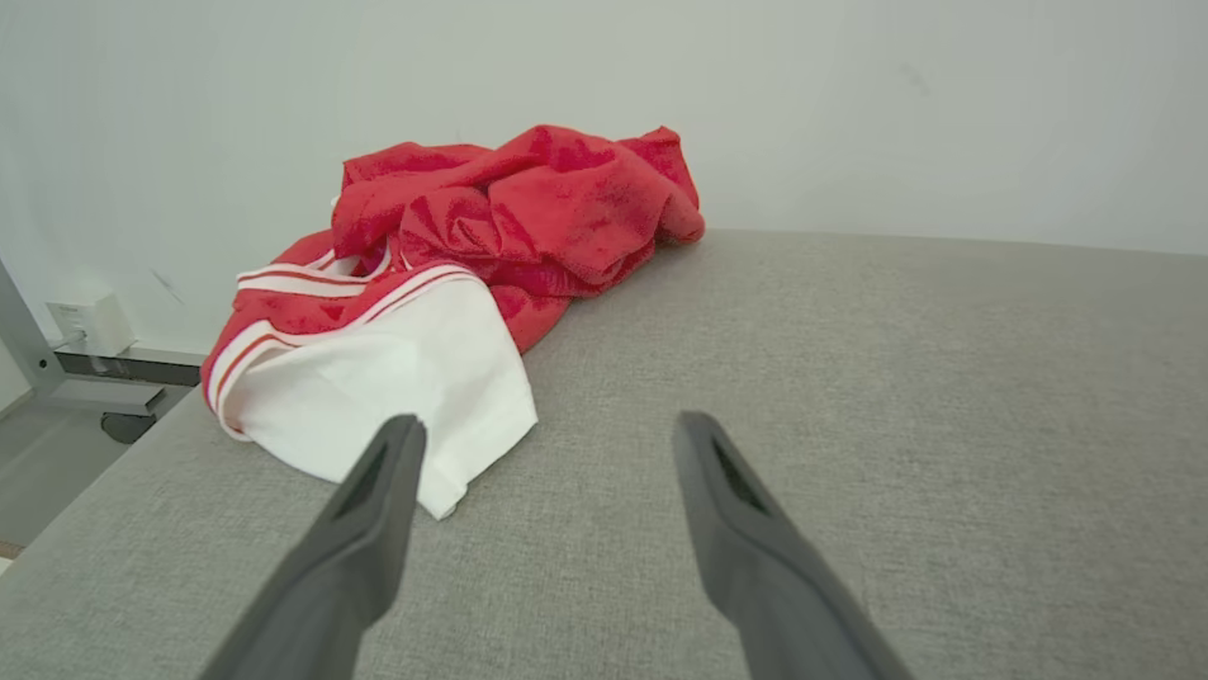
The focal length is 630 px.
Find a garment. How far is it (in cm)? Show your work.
Location: (389, 315)
Edge pixels: (287, 462), (579, 133)
Size in the image = √((579 − 287)² + (462 − 133)²) = 440 px
Real size ≈ 20.9 cm
Depth = focal length × real size ÷ size in the image = 630 × 20.9 ÷ 440 = 29.9 cm
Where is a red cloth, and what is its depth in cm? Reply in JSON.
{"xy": [548, 211], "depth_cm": 30.6}
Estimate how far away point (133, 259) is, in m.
0.868
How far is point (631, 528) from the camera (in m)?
0.218
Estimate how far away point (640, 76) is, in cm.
58.0
